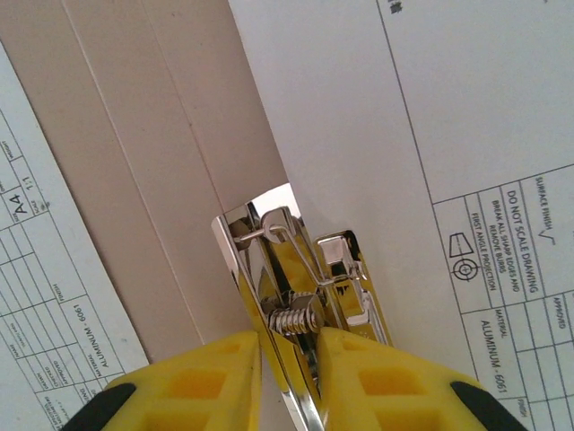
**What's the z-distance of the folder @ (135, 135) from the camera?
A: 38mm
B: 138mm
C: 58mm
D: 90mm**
D: 90mm

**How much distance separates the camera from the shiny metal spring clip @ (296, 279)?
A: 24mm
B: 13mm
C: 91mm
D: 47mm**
C: 91mm

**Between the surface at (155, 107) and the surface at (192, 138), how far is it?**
12mm

